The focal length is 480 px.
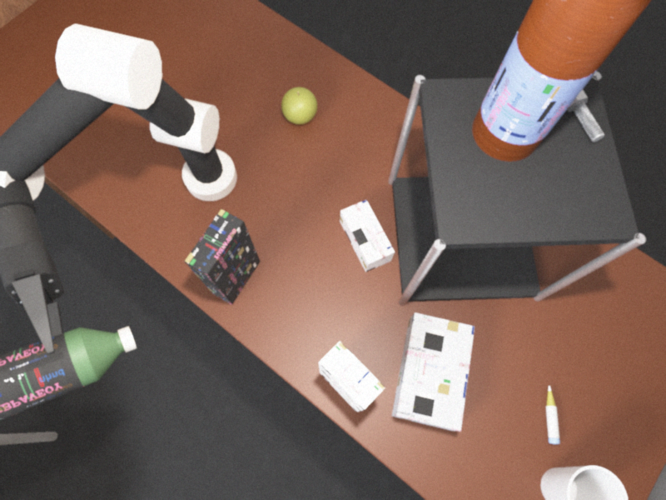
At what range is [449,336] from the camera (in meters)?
0.775

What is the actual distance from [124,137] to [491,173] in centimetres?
72.2

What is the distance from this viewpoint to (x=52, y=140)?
0.585 metres

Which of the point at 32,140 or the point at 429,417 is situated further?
the point at 429,417

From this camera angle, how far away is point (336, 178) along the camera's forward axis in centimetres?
93.5

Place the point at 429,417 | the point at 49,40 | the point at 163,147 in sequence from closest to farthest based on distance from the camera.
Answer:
1. the point at 429,417
2. the point at 163,147
3. the point at 49,40

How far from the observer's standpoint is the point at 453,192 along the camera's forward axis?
59.7 cm

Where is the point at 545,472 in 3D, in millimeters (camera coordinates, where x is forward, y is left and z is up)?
(763, -338, -354)

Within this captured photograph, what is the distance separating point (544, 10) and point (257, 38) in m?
0.757

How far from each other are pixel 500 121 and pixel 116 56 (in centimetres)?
42.6

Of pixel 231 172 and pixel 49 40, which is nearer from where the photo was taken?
pixel 231 172

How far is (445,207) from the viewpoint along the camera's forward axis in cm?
59.0

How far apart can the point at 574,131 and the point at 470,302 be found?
0.344 m

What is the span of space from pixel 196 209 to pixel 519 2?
2.108 metres

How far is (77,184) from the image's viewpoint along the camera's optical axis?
92.3 cm

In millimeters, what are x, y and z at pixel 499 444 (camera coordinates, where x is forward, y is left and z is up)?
(778, -270, -316)

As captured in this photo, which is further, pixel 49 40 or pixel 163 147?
pixel 49 40

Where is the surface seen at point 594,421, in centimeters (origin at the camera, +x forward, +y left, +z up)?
(79.2, -43.3, -28.3)

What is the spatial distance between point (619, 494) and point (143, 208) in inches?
35.26

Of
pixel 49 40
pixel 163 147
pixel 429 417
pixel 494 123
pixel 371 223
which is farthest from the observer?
pixel 49 40

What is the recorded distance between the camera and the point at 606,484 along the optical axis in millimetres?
685

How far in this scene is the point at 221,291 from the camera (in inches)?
29.92

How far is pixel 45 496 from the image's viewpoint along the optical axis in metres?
1.560
